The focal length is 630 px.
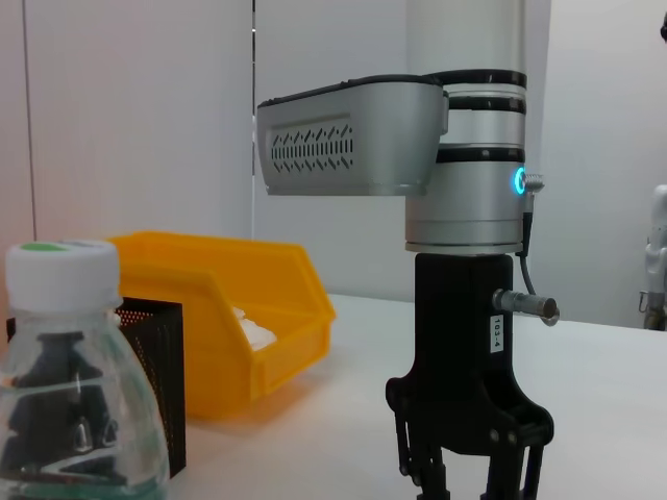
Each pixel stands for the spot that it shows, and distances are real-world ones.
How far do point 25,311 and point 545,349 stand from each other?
58.4 centimetres

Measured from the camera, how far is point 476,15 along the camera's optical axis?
0.244 m

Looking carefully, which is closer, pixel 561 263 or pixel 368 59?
pixel 368 59

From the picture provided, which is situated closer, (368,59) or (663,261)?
(368,59)

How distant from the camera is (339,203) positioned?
888 mm

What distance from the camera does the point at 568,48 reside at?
90.26 inches

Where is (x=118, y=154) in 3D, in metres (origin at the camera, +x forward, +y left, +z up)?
(0.671, 0.219, 0.104)

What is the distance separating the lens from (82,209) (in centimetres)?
63.1

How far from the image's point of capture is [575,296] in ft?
7.872

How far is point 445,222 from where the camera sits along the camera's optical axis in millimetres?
259

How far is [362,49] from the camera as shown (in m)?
0.850

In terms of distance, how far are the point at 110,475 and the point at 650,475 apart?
361 millimetres

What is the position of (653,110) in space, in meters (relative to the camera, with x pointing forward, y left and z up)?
(2.222, -1.134, 0.493)

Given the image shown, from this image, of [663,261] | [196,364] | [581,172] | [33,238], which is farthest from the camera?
[581,172]

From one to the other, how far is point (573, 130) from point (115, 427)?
7.838ft

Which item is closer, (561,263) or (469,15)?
(469,15)

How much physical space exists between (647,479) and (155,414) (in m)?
0.340

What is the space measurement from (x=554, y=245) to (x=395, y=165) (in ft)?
7.621

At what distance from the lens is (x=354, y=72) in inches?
33.76

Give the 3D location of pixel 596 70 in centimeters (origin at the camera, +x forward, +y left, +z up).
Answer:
(227.0, -95.6, 64.8)

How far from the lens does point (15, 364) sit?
18.7cm

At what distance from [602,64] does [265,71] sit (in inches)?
69.63

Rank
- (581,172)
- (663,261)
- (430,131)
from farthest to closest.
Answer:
(581,172), (663,261), (430,131)
